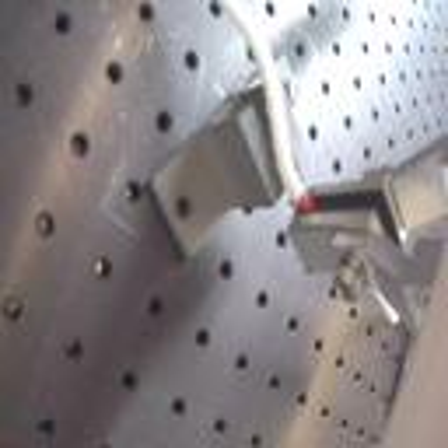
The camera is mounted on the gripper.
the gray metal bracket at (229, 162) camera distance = 143 mm
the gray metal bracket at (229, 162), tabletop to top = 29 mm
